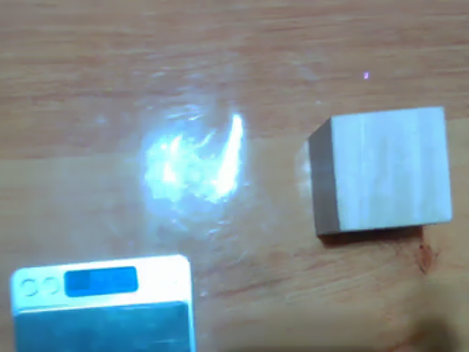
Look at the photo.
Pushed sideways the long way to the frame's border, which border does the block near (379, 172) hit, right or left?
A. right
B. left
B
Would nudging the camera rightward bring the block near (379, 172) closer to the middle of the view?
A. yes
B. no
A
